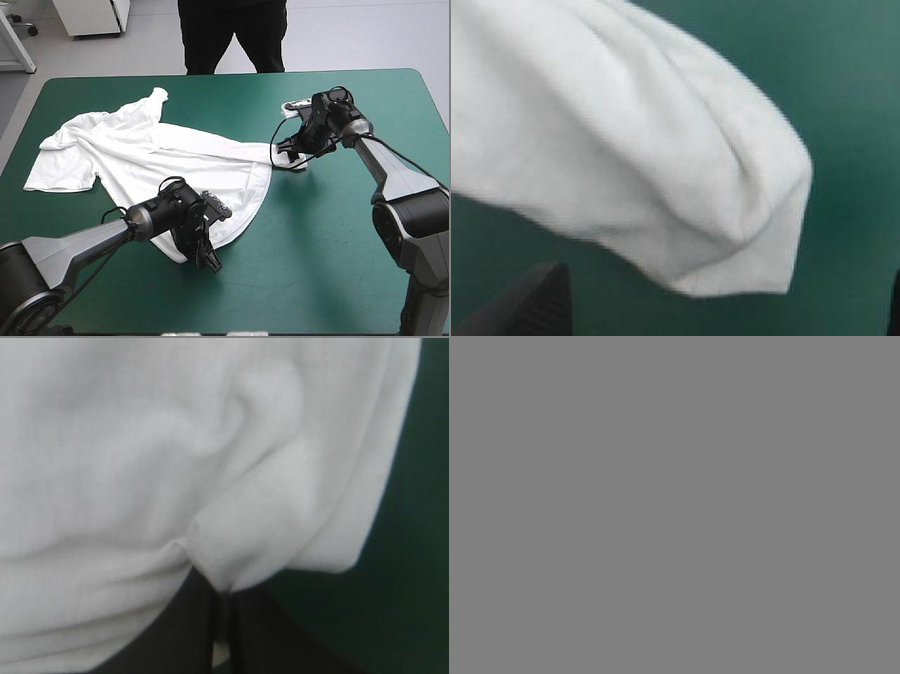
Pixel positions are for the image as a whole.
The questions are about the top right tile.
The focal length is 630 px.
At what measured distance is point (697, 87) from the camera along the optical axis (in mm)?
148

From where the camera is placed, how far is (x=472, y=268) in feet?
0.574

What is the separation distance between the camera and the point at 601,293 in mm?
173

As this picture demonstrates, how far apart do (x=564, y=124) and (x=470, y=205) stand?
0.040m

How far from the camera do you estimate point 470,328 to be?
0.314ft

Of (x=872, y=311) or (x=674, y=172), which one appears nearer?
(x=674, y=172)

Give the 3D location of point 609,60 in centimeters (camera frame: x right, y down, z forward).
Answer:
(-1.5, -2.4, 14.4)

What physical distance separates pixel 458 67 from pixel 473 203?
0.039 metres

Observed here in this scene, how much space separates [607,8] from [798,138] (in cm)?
5.5

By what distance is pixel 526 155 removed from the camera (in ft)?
0.523

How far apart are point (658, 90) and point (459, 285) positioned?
80 mm

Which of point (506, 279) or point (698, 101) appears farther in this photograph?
point (506, 279)

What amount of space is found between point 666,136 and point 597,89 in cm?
1.9

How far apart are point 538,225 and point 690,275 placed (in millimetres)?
43

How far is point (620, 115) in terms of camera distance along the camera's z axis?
0.140 metres

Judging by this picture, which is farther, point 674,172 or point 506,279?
point 506,279

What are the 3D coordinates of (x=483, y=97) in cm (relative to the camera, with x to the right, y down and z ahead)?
(-4.6, -1.7, 15.6)

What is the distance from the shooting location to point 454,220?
17.4cm

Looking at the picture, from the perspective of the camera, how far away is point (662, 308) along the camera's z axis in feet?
0.563

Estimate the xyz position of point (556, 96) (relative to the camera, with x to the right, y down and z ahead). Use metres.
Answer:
(-0.027, -0.016, 0.145)

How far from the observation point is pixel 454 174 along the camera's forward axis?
0.159m
